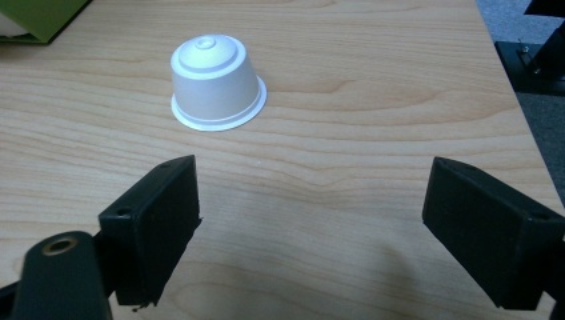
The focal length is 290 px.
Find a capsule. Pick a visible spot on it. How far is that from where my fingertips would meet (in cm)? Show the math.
Where the fingertips would meet: pixel (304, 176), depth ≈ 11.2 cm
Capsule: pixel (216, 80), depth ≈ 13.5 cm
Forward = object depth − fingertip depth = 13.5 − 11.2 = 2.3 cm
Right of the fingertips ≈ -3.9 cm
Down from the fingertips ≈ -4.3 cm
Total distance = √(forward² + right² + down²) = √(2.3² + (-3.9)² + (-4.3)²) = 6.2 cm
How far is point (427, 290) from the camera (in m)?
0.103
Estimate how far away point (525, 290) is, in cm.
6.5
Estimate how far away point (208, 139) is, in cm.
14.8
